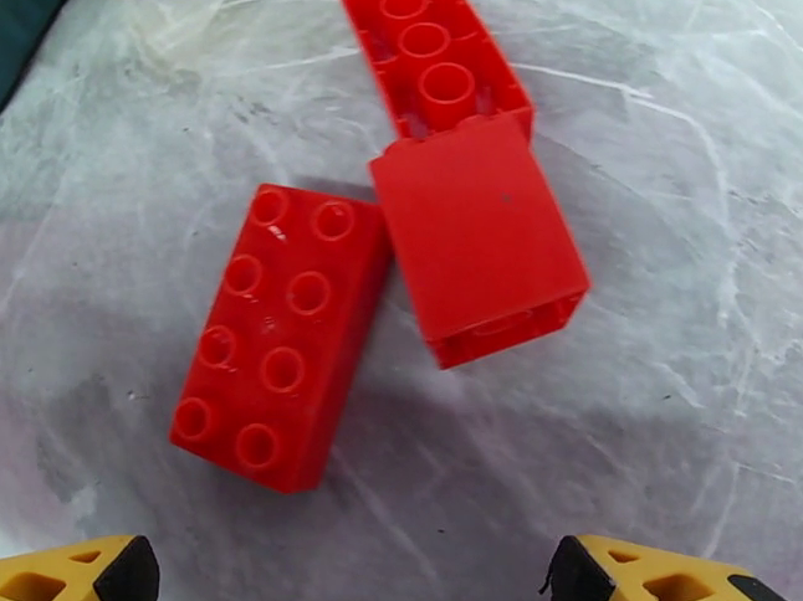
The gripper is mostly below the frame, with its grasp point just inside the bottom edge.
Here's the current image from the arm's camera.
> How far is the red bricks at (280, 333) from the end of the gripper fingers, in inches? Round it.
2
